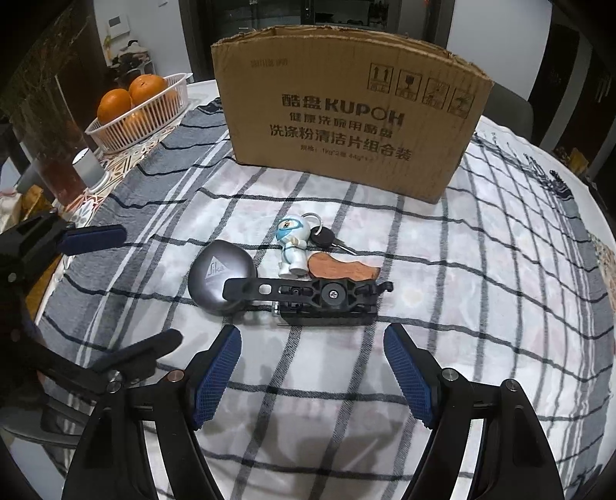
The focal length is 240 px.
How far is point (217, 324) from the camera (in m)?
0.163
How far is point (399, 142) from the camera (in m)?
0.173
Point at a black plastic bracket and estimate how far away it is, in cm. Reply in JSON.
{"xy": [316, 294], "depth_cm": 14.5}
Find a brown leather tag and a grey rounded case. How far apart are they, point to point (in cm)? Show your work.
Brown leather tag: pixel (339, 269), depth ≈ 17.3 cm
Grey rounded case: pixel (220, 275), depth ≈ 15.3 cm
Difference in the image plane ≈ 8.2 cm
Depth difference = 17.3 - 15.3 = 2.0 cm
Distance = √(difference in the image plane² + depth difference²) = √(8.2² + 2.0²) = 8.4 cm
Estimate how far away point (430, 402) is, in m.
0.063
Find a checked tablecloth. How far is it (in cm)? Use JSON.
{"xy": [481, 308], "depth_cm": 16.6}
